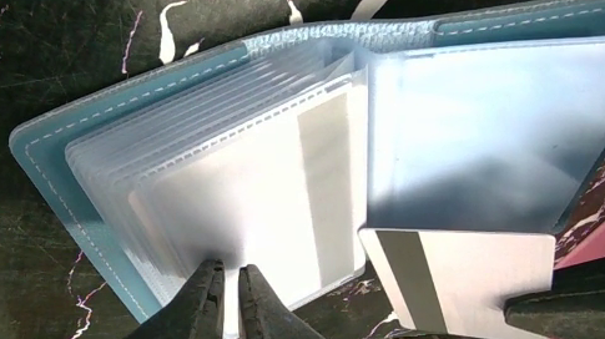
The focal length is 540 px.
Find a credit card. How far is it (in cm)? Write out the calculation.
Location: (459, 278)
Opposite edges: (382, 283), (546, 290)
Apparent size = sqrt((546 - 382)^2 + (290 - 283)^2) = 164 px
Actual size: about 5.2 cm
Depth = focal length * actual size / apparent size = 540 * 5.2 / 164 = 17.1 cm
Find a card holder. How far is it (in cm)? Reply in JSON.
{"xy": [465, 116], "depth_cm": 13.6}
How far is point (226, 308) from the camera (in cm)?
16.8
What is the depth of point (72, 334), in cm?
19.8
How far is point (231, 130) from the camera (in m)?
0.12
